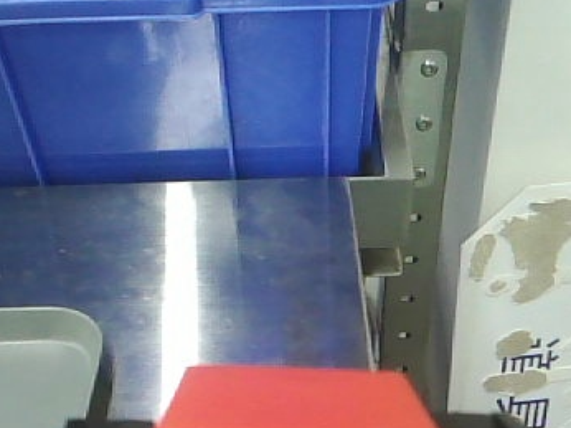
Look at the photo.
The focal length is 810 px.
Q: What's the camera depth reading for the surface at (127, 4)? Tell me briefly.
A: Around 47.0 cm.
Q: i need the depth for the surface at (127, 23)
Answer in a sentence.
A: It's about 49.0 cm away.
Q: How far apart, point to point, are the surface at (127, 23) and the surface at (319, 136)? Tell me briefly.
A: Straight line: 14.6 cm.
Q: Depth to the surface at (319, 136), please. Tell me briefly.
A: Roughly 55.6 cm from the viewpoint.
